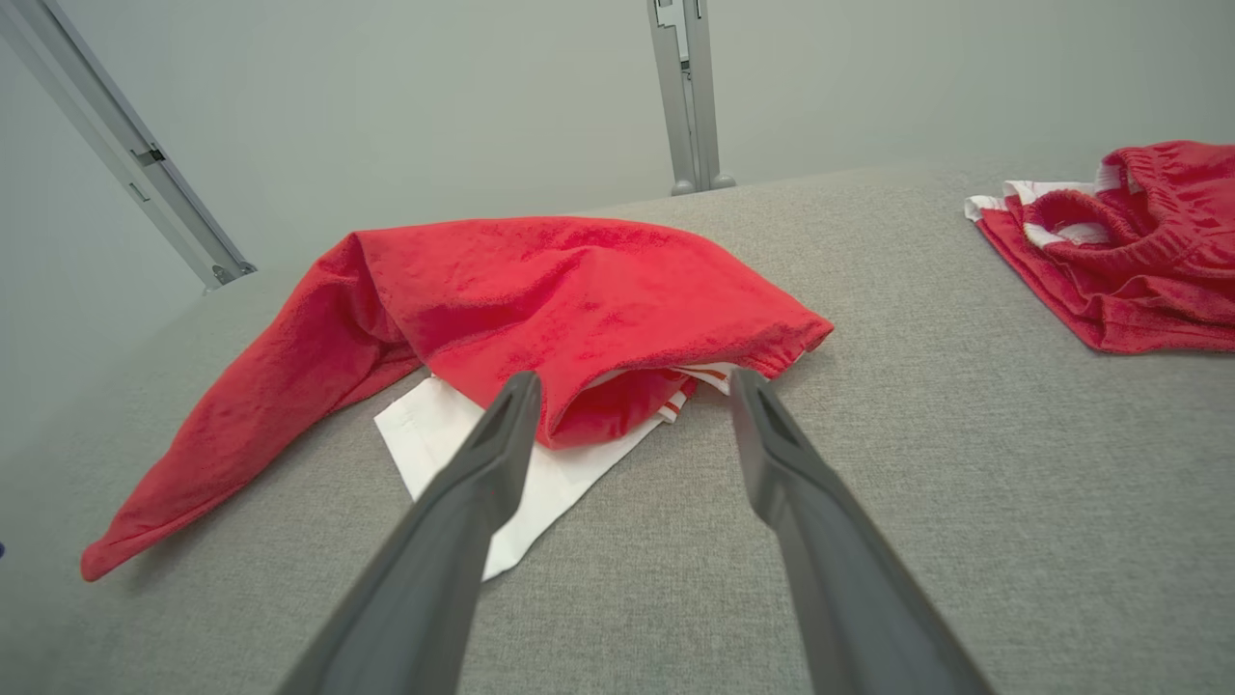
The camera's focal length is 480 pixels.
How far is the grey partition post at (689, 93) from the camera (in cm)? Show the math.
Real size ≈ 7.9 cm
Edge pixels: (661, 97), (713, 91)
Size in pixels = √((713 - 661)² + (97 - 91)²) = 52 px
Depth = focal length · real size / size in pixels = 480 · 7.9 / 52 = 72.9 cm
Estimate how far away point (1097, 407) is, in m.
0.199
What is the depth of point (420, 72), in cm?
75.9
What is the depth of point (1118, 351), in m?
0.212
